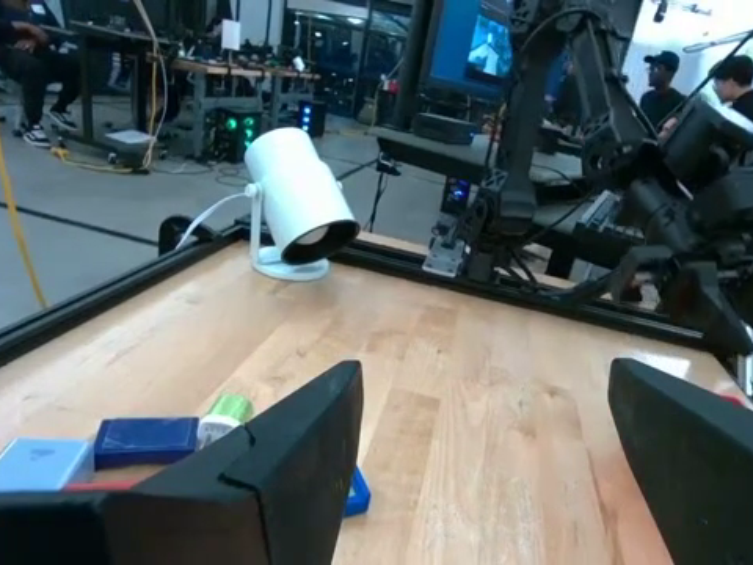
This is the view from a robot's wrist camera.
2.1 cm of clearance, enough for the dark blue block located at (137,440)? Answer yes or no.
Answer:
No
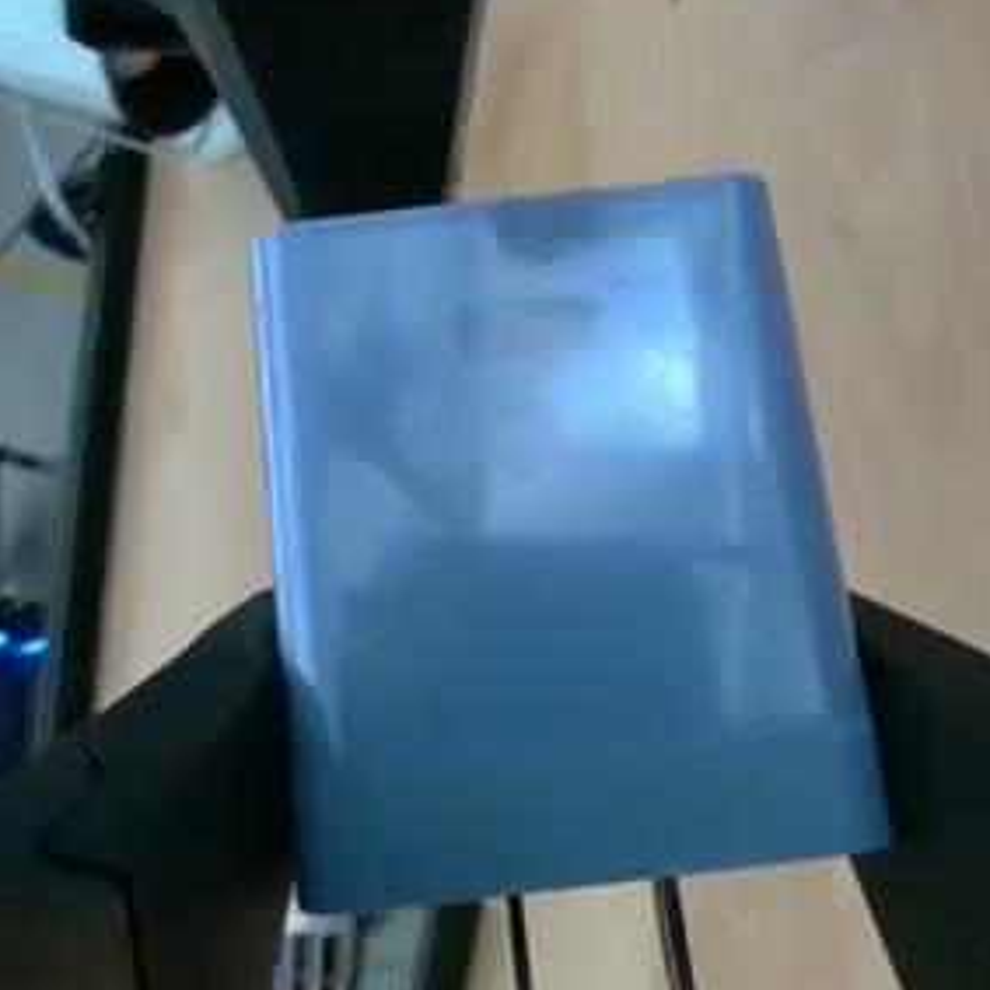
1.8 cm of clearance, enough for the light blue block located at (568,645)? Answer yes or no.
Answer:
No
